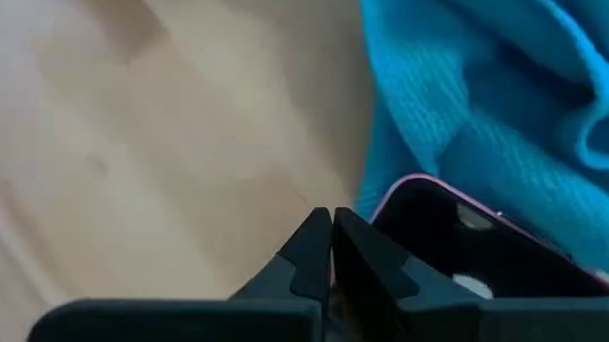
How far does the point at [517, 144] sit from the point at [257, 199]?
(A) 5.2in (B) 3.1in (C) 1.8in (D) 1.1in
B
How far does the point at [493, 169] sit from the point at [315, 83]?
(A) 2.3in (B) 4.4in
A
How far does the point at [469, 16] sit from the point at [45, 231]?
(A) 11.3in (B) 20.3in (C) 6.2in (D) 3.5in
C
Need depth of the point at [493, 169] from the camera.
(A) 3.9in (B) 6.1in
A
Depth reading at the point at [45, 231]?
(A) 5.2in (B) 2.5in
A
